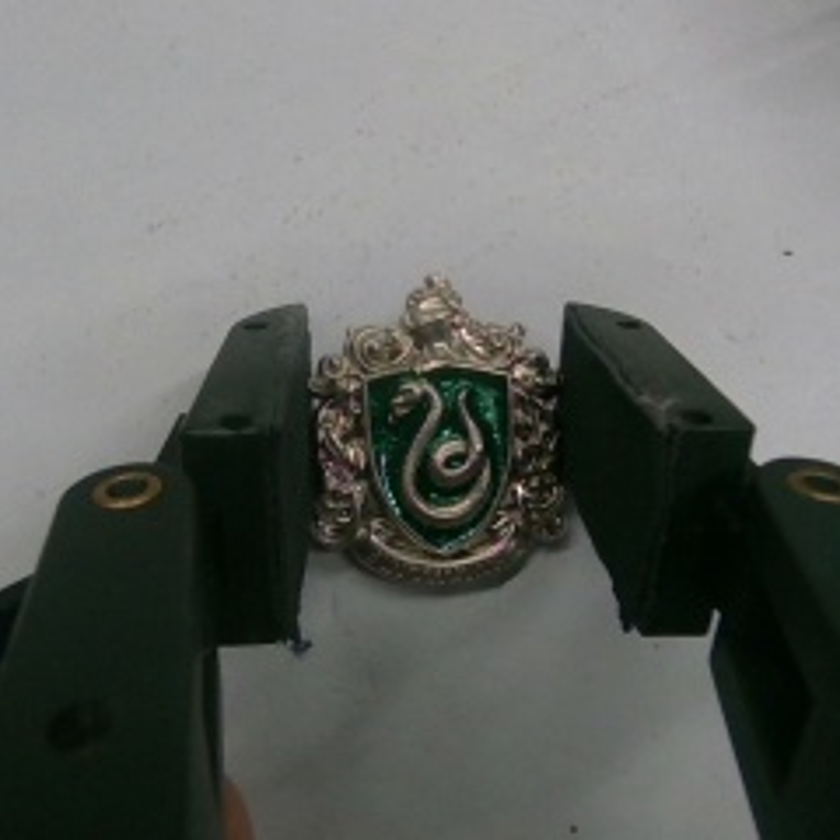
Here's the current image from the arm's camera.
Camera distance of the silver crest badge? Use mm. 91 millimeters
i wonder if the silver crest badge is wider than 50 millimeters no
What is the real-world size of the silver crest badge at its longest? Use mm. 40 millimeters
